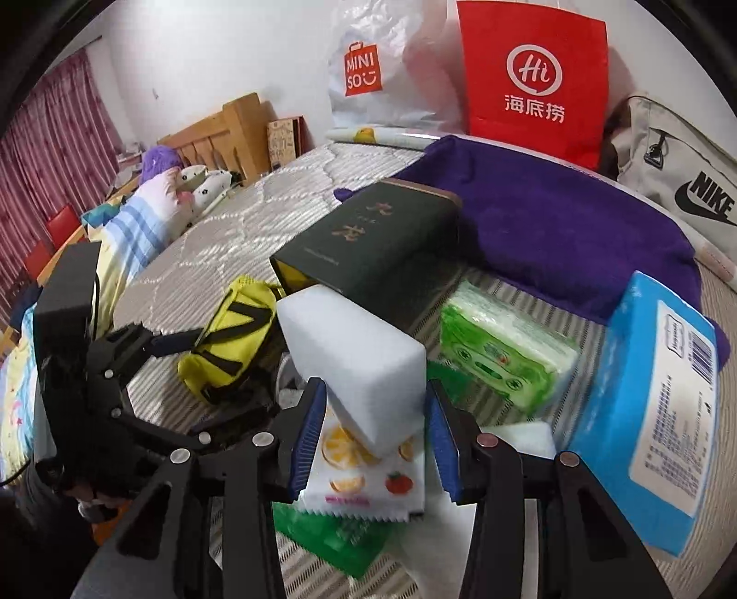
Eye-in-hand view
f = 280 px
depth to the spot at pixel column 247, row 379 (cm) = 17.6
the spot at pixel column 407, row 522 vs the spot at pixel column 320, row 289 nearer camera = spot at pixel column 407, row 522
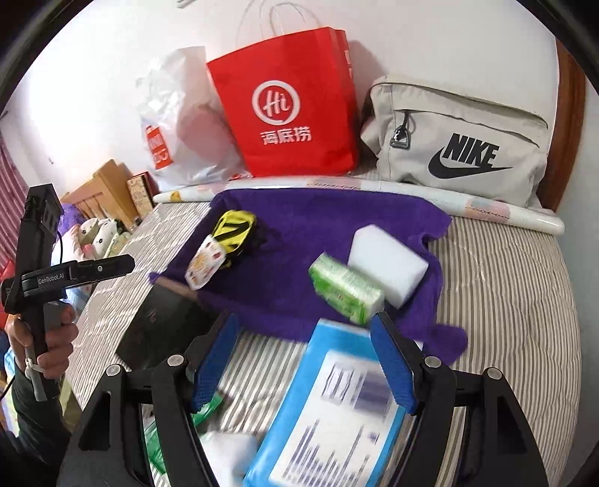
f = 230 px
depth to the spot at pixel column 244, row 245 (cm) = 31.6
the spot at pixel column 362, row 114 vs the spot at pixel column 422, row 335 nearer camera = spot at pixel column 422, row 335
